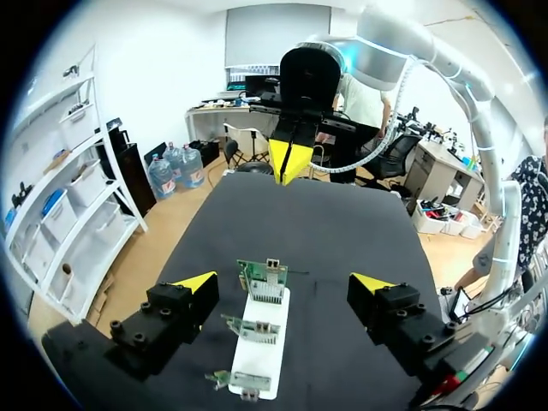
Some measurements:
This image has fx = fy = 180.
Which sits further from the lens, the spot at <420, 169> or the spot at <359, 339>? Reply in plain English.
That's the spot at <420, 169>.

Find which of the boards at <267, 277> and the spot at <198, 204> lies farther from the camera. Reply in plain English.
The spot at <198, 204> is further away.

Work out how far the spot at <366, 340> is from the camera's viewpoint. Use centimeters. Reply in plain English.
Estimated at 25 cm.

